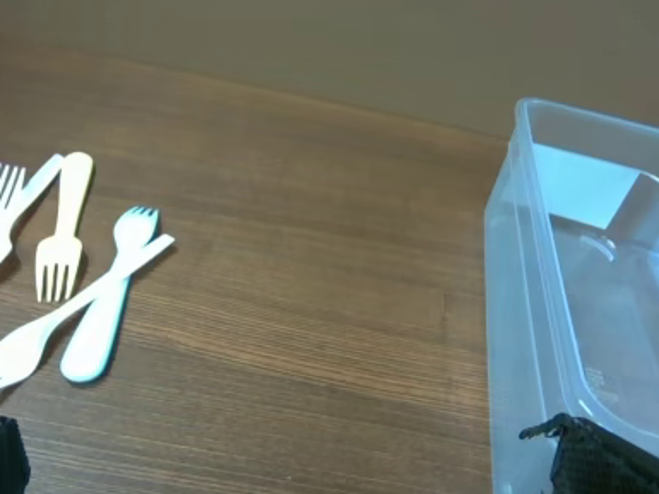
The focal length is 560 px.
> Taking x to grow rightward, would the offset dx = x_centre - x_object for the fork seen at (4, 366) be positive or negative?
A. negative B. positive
B
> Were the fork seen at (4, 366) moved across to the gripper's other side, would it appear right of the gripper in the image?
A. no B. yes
B
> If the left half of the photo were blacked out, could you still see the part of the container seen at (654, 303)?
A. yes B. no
A
